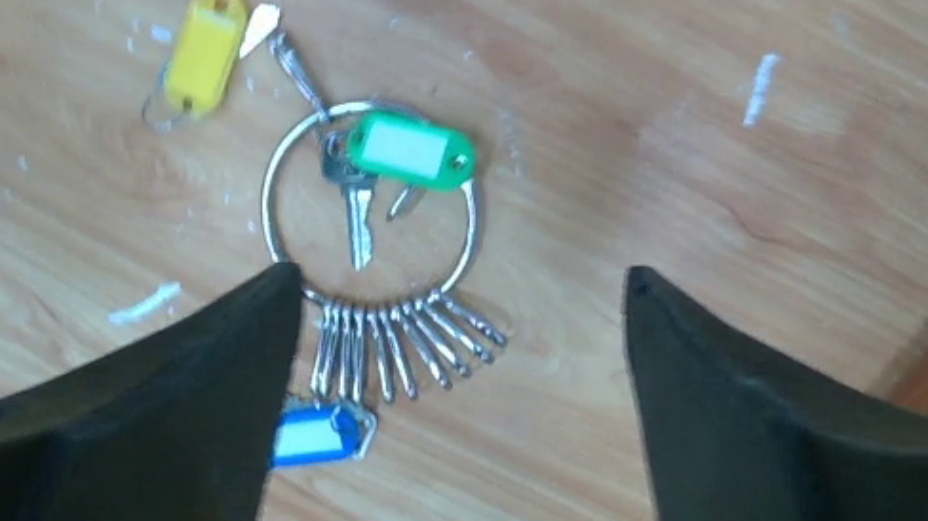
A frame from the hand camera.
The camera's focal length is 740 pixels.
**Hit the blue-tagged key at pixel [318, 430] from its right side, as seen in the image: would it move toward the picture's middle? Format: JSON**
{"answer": "no"}

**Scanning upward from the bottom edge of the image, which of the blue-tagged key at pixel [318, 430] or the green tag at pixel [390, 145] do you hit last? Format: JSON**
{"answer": "the green tag"}

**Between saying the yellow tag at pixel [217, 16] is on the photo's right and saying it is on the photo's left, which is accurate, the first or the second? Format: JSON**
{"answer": "the second"}

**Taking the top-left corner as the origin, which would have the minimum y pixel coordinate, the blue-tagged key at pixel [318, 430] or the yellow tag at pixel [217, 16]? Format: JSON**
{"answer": "the yellow tag"}

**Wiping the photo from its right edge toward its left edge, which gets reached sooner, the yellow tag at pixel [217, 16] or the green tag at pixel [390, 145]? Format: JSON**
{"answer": "the green tag"}

